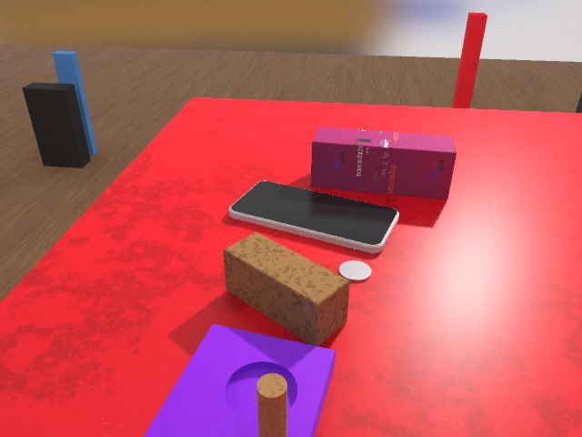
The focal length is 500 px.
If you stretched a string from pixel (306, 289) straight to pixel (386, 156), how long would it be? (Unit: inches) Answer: 8.2
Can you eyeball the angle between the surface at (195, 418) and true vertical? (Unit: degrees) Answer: 90
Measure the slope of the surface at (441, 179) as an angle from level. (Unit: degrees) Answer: 90
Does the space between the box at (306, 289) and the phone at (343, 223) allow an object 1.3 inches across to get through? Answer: Yep.
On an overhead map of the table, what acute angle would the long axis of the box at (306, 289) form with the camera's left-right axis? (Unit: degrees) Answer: 42
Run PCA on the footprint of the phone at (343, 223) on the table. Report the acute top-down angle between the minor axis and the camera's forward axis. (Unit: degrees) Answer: 25
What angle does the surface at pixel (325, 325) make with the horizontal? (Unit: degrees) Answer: 90
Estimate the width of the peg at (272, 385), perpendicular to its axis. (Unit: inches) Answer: 0.5
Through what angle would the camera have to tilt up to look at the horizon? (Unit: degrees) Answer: 31
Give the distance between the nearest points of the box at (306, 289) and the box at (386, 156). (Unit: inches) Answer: 5.7
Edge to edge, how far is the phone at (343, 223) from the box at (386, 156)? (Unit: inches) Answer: 0.7
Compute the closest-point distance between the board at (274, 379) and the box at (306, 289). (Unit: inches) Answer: 0.4
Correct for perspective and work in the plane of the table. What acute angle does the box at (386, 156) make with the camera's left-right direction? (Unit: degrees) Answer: 11
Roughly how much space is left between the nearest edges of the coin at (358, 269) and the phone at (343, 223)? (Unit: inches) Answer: 0.6
